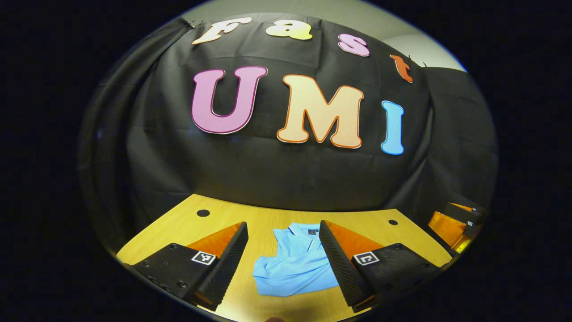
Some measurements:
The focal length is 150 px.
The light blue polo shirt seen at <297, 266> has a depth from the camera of 26.6 centimetres.
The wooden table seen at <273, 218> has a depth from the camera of 49.2 centimetres.
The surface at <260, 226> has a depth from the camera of 43.6 centimetres.
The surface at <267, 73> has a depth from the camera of 43.2 centimetres.
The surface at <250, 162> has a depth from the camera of 50.9 centimetres.
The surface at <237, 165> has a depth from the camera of 51.0 centimetres.
